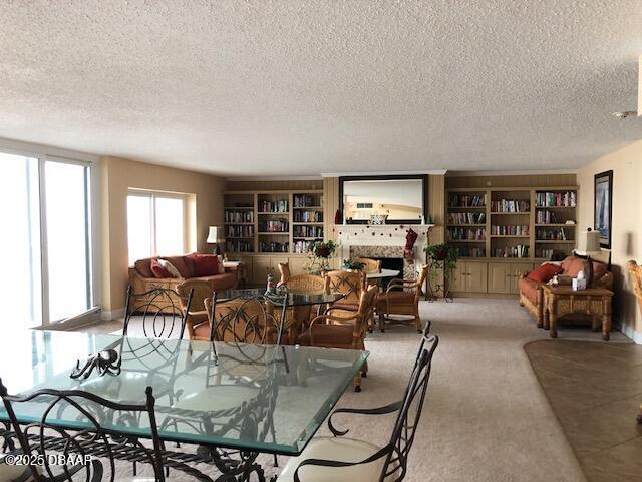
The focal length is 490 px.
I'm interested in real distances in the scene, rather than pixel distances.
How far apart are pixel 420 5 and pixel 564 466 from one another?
2.64m

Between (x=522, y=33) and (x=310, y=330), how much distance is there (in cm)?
270

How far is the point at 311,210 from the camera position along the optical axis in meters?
10.5

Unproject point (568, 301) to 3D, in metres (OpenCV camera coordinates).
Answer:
(3.02, 0.74, 5.99)

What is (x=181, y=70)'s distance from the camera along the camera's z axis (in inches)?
124

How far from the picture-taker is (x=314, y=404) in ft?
6.52

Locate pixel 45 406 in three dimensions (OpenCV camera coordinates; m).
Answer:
(-1.09, 0.65, 1.94)

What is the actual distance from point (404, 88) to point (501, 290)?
646 centimetres

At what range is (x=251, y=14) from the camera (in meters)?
2.33

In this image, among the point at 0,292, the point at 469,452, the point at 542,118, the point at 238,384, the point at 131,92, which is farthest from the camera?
the point at 0,292

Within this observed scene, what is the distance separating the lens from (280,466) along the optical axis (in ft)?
9.36

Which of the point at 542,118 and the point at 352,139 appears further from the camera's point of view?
the point at 352,139

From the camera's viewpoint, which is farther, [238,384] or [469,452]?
[469,452]

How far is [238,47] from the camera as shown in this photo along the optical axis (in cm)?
276

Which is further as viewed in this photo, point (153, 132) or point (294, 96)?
point (153, 132)

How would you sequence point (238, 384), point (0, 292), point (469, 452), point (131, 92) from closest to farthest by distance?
1. point (238, 384)
2. point (469, 452)
3. point (131, 92)
4. point (0, 292)

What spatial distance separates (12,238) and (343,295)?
4.07 m

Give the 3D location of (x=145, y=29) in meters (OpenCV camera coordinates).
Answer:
(-0.89, -1.07, 2.49)

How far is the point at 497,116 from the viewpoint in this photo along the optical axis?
14.9ft

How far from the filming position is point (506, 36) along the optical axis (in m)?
2.59

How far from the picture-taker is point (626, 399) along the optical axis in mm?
3957

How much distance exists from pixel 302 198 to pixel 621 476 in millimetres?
8217

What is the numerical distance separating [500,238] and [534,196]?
1.04 metres
